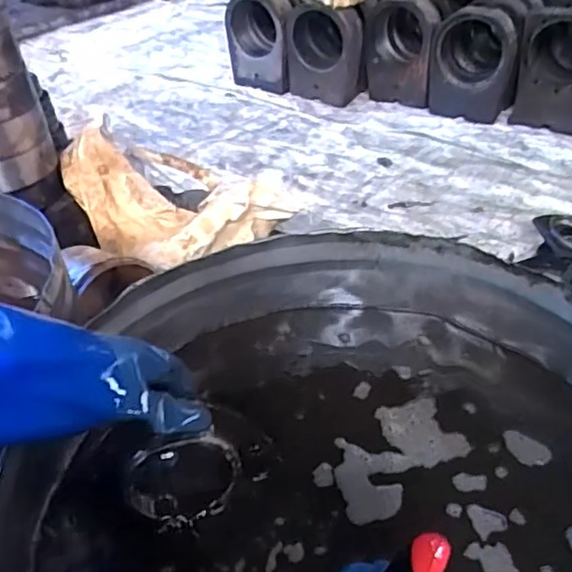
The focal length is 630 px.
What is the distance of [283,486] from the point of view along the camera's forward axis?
1.820ft

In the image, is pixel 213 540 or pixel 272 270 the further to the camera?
pixel 272 270

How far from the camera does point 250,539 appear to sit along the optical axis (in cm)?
52.0

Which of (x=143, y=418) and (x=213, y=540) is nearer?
(x=143, y=418)

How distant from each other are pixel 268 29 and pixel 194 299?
4.109ft

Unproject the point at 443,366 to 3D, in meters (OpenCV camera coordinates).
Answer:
(0.177, 0.091, 0.702)

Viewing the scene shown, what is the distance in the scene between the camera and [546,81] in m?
1.445

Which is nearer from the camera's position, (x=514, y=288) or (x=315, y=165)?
(x=514, y=288)

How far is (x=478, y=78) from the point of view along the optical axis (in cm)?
152.1

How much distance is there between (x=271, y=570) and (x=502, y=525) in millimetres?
195

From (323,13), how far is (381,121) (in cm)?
28.5

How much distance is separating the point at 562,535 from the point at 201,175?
38.02 inches

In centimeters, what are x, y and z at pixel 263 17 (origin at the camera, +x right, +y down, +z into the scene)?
(-5.8, -70.3, 168.2)

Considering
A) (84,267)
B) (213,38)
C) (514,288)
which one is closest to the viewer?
(514,288)

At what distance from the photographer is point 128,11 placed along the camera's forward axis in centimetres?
217.9

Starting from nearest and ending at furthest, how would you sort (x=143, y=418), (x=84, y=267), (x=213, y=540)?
(x=143, y=418) → (x=213, y=540) → (x=84, y=267)

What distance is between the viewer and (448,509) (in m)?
0.528

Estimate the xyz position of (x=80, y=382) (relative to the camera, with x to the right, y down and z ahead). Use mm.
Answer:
(-137, 65, 421)

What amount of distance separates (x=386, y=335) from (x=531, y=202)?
0.753 meters

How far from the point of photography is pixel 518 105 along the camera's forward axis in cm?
149.4

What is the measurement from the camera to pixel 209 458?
1.867 ft

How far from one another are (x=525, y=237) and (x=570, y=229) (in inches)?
3.48

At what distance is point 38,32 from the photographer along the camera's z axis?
2003 mm
